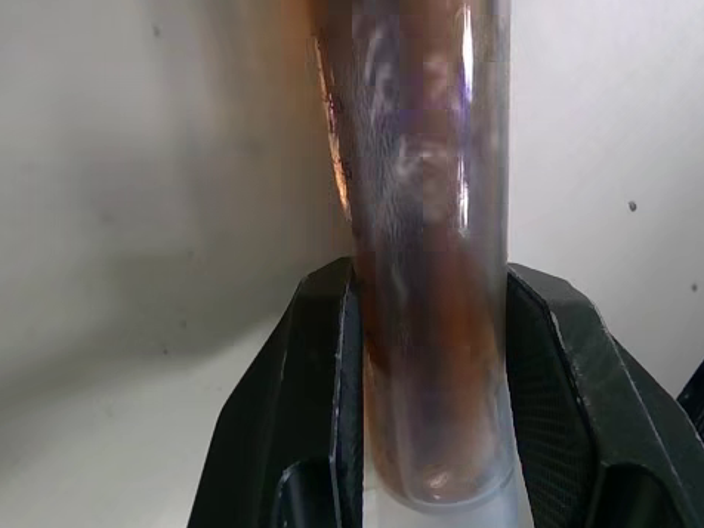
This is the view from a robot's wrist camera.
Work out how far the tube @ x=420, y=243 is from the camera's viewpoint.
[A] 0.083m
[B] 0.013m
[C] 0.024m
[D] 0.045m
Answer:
[A]
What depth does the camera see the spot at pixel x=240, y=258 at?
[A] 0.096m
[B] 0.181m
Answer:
[A]
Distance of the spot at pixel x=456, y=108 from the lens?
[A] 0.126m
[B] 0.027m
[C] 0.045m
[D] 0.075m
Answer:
[D]
